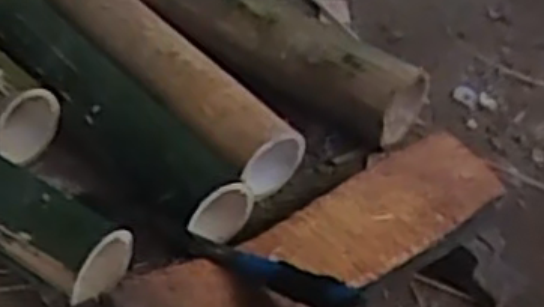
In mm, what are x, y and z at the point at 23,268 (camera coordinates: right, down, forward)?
(-256, 118, 922)

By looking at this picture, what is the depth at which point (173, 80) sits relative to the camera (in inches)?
43.96

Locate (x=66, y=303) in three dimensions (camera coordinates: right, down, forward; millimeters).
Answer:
(-209, 152, 917)

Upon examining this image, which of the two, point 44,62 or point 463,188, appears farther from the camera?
point 44,62

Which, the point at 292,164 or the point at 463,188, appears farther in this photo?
the point at 292,164

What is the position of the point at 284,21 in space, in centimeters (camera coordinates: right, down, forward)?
(1.5, -16.9, 120.4)

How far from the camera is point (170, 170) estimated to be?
3.288ft

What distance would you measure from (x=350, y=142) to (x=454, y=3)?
467 mm

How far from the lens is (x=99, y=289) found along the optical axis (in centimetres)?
91.0

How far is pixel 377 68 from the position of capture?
1.12 metres

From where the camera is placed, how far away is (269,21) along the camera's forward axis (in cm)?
119.8

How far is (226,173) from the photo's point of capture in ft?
3.30

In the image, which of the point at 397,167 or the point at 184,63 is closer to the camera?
the point at 397,167

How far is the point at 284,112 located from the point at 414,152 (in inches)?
8.25

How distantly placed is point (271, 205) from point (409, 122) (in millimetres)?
220

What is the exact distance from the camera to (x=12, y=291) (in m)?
0.95

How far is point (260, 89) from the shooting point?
3.827ft

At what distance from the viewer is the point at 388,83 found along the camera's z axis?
112.9cm

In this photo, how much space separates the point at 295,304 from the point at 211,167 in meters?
0.24

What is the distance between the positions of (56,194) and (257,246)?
0.22 metres

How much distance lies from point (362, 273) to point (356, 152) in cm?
30.5
